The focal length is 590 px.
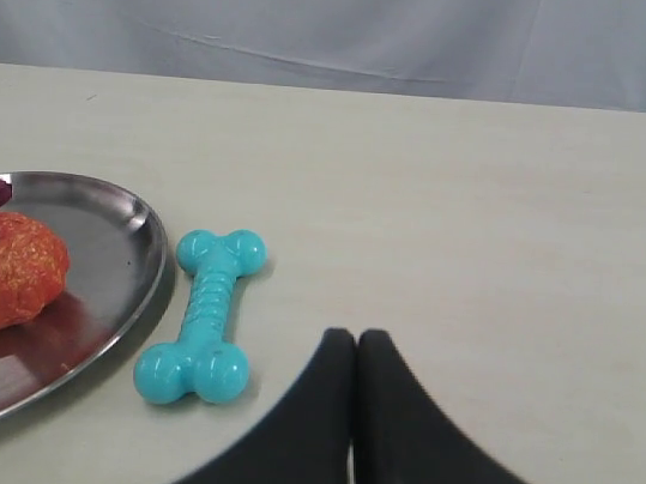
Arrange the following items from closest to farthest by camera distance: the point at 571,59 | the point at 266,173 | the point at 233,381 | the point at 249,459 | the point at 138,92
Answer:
1. the point at 249,459
2. the point at 233,381
3. the point at 266,173
4. the point at 138,92
5. the point at 571,59

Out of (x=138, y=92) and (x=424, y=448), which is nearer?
(x=424, y=448)

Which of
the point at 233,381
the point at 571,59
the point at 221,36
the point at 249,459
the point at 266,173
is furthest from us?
the point at 221,36

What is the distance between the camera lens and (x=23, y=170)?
52.7 centimetres

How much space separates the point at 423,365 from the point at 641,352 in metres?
0.133

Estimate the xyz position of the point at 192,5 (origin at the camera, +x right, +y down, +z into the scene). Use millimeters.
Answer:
(-222, -403, 1007)

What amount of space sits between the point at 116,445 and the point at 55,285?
0.116 metres

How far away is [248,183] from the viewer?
0.510 metres

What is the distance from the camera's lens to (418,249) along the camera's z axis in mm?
434

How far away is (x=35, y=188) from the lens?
479 mm

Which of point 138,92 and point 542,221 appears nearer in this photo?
point 542,221

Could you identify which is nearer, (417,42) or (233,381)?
(233,381)

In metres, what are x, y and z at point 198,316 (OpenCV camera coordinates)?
(-0.072, 0.043, 0.346)

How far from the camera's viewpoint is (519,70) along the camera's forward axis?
0.941 meters

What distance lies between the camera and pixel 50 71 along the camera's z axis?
717mm

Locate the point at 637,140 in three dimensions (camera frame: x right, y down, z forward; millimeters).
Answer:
(308, -99, 571)

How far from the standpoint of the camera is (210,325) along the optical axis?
342 millimetres

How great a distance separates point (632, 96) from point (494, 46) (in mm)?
228

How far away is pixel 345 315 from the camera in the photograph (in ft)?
1.245

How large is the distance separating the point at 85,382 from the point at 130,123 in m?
0.337

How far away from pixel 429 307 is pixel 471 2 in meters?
0.688

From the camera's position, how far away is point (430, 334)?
366 mm

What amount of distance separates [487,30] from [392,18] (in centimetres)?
15.3
